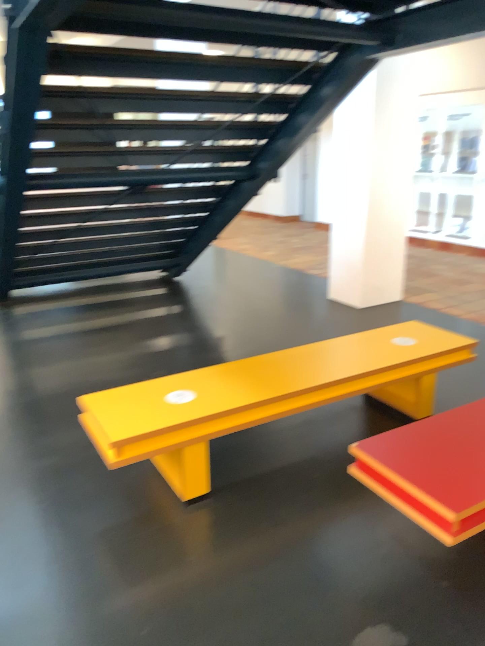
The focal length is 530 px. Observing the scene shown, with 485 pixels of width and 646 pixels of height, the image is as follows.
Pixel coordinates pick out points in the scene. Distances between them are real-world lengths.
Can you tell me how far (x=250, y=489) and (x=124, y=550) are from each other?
2.20ft

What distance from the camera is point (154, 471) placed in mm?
2730

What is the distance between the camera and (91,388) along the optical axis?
12.1ft

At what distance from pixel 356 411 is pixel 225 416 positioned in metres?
1.21

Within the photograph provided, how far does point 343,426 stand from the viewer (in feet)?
10.3

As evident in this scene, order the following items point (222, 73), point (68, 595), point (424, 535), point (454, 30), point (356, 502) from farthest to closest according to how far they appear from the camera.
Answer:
1. point (222, 73)
2. point (454, 30)
3. point (356, 502)
4. point (424, 535)
5. point (68, 595)

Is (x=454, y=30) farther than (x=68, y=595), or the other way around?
(x=454, y=30)

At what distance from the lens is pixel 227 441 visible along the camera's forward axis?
2.90m

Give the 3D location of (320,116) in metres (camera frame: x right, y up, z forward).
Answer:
(0.57, 1.44, 3.85)

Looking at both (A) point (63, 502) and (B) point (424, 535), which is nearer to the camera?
(B) point (424, 535)

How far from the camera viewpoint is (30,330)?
4867 mm

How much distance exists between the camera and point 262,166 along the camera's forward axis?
468cm

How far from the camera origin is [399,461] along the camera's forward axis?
2008mm

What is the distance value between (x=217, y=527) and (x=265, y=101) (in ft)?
9.70

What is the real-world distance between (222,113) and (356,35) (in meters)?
1.18

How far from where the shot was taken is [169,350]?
4406 millimetres

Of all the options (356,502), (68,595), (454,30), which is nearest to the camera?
(68,595)

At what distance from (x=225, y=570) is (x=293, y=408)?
80 centimetres

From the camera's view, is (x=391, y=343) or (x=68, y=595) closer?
(x=68, y=595)

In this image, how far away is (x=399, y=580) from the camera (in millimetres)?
2023

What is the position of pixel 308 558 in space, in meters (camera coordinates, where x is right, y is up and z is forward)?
(0.27, -0.97, 2.14)

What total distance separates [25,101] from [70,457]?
1955 millimetres

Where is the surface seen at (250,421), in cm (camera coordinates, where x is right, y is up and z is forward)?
(4, -50, 251)
